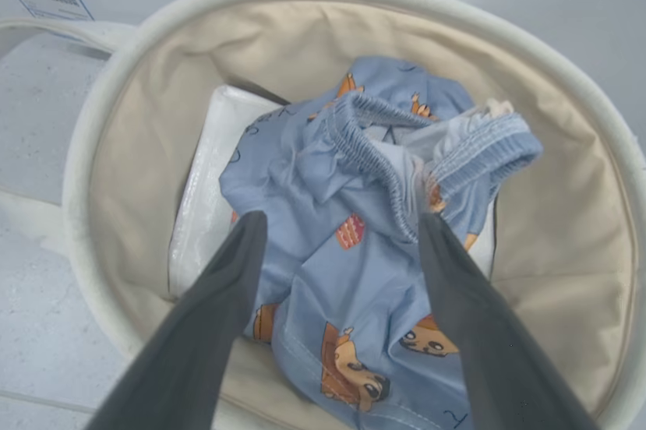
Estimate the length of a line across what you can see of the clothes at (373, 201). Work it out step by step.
True size ≈ 20.4 cm
Endpoints: (334, 416), (400, 60)
Apparent size = √((400 − 334)² + (416 − 60)²) = 362 px
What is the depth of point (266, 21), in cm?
24.2
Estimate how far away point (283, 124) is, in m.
0.222
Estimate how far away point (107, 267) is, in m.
0.177
